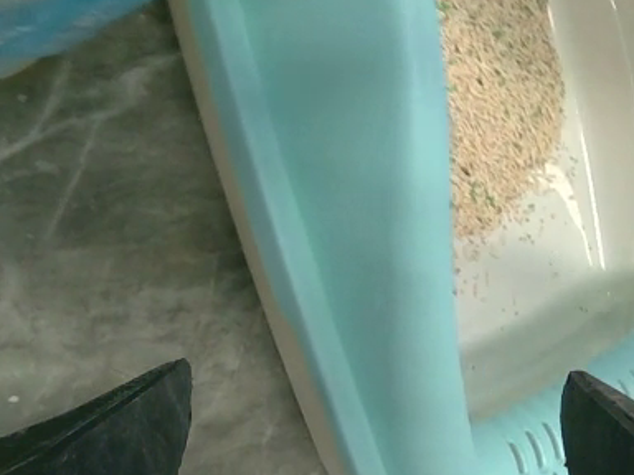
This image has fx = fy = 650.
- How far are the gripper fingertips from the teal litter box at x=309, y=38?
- 125 millimeters
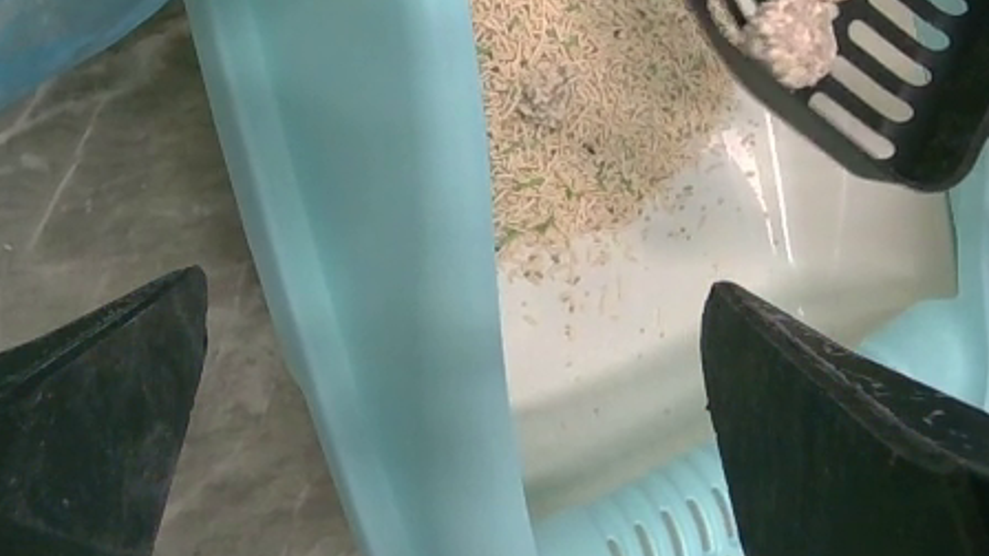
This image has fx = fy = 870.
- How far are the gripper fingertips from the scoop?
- 237 millimeters
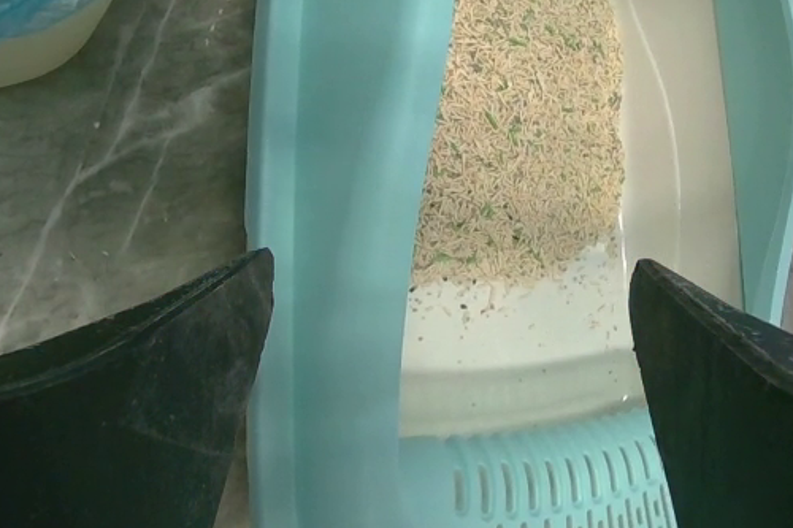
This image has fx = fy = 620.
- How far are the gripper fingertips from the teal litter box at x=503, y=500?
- 157 millimeters
